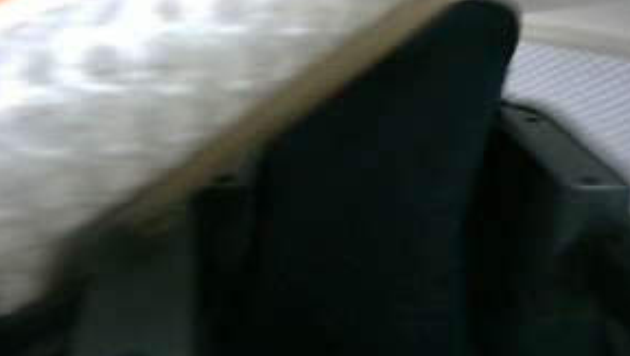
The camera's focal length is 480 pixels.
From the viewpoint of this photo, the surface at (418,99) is 8.2 centimetres away.
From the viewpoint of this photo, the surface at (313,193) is 8.3 centimetres away.
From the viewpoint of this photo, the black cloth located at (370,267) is 8.1 centimetres away.
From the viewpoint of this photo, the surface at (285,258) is 8.3 centimetres away.
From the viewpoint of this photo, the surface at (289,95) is 7.8 centimetres away.
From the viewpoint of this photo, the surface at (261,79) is 7.6 centimetres away.
